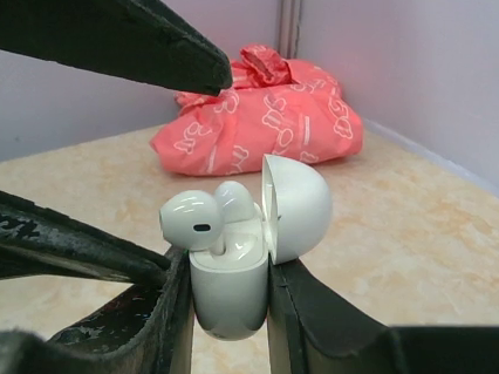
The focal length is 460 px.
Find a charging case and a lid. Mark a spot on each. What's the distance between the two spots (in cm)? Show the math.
Charging case: pixel (291, 222), depth ≈ 10.9 cm
Lid: pixel (296, 195), depth ≈ 11.2 cm
Difference in the image plane ≈ 0.7 cm
Depth difference = 11.2 - 10.9 = 0.3 cm
Straight-line distance = √(difference in the image plane² + depth difference²) = √(0.7² + 0.3²) = 0.8 cm
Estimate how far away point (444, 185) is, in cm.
64.7
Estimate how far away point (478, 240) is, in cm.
54.2
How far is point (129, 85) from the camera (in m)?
0.785
